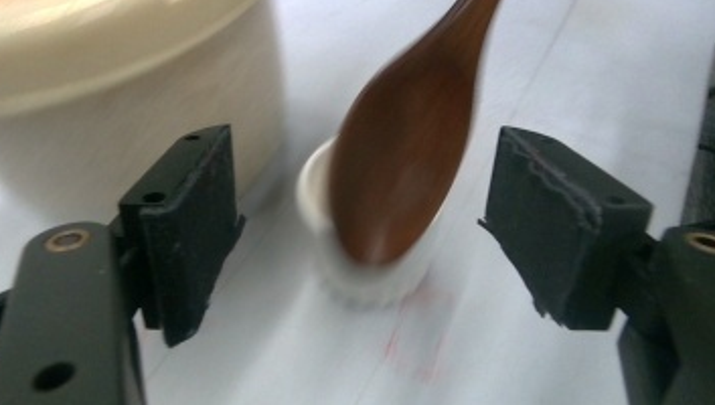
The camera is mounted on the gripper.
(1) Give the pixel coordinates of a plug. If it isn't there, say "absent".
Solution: absent
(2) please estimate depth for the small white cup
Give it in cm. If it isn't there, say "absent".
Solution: 19.9 centimeters
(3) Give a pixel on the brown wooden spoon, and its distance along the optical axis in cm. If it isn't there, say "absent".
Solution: (406,146), 15.5 centimeters
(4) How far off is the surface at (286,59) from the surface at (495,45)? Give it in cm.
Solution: 16.8 centimeters
